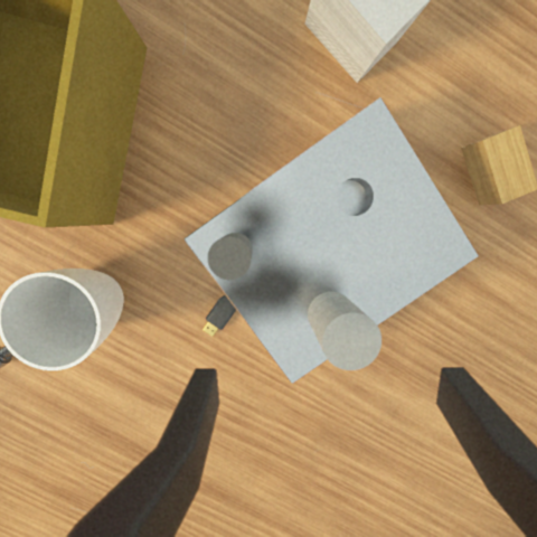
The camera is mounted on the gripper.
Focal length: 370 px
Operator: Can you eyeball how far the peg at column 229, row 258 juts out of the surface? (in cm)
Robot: 3.9
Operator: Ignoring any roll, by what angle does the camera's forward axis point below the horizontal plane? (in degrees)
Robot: 82
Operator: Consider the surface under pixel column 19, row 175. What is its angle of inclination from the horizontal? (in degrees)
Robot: 0
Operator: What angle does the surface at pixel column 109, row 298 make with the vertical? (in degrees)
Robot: 5
